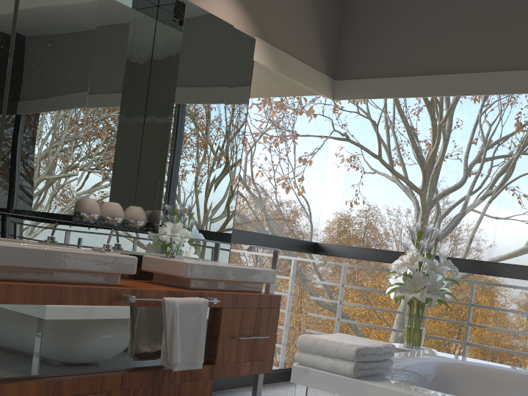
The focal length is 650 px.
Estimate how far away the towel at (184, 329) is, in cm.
323.9
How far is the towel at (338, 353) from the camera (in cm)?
277.2
